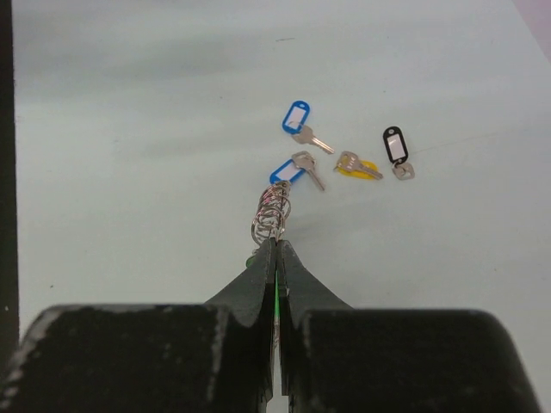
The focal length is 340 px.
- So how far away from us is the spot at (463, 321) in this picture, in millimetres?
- The depth is 33mm.
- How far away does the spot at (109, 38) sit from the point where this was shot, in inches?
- I'd estimate 15.6in.
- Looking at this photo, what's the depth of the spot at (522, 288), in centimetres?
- It's 36.5cm away.
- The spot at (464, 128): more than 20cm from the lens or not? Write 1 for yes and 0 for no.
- 1
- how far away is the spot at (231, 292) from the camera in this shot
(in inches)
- Depth: 3.5in.
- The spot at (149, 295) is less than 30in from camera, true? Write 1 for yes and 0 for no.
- 1
